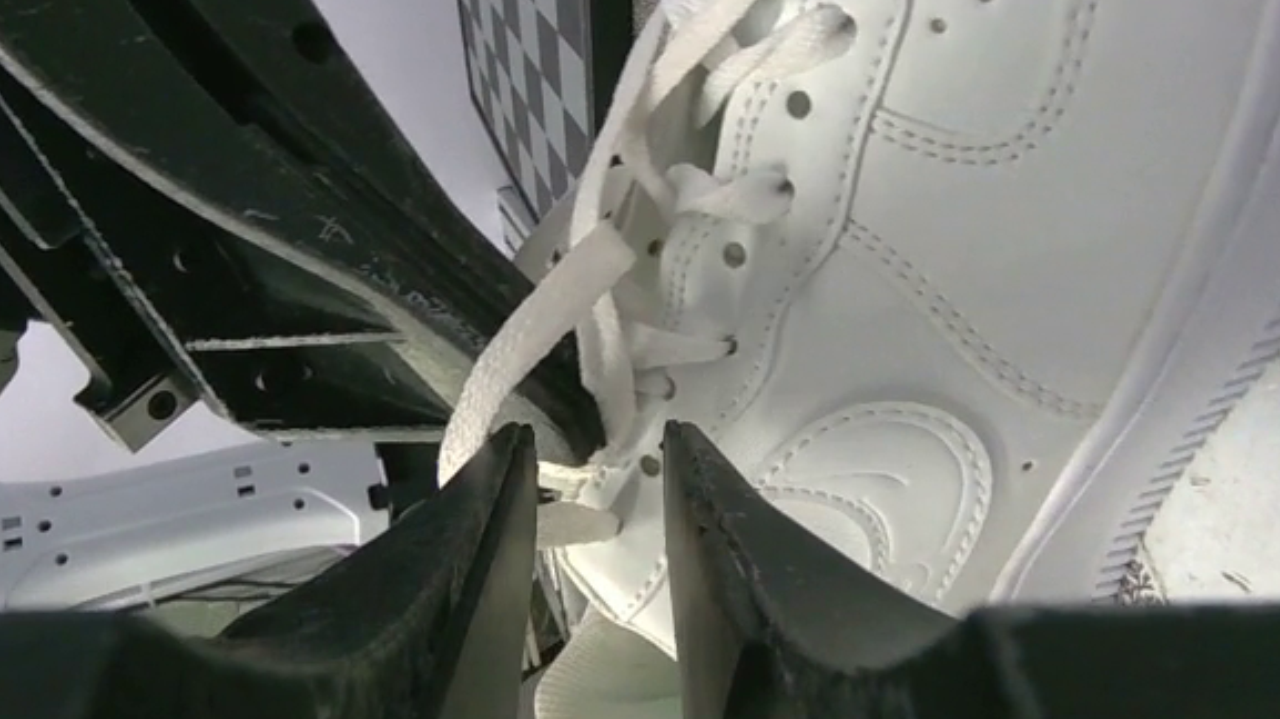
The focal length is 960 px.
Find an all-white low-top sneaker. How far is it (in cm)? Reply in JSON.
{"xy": [1034, 61], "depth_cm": 12.1}
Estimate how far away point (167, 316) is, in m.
0.175
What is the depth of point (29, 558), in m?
0.442
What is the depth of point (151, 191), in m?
0.166
